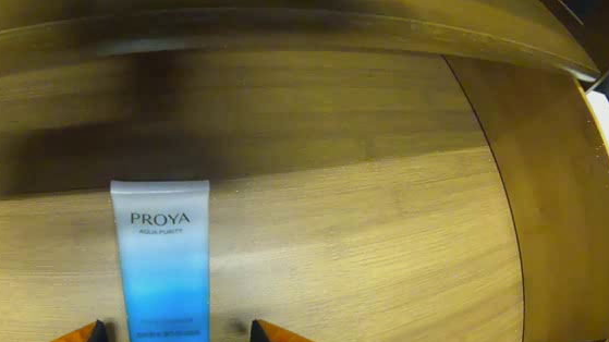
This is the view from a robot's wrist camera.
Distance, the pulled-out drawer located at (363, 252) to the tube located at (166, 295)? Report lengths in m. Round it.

0.11

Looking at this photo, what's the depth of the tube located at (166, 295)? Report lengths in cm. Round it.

12

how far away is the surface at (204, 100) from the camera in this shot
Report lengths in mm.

188

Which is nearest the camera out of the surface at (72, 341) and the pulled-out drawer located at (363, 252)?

surface at (72, 341)

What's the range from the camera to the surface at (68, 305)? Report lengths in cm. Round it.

12

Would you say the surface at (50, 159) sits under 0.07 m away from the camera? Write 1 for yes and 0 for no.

0

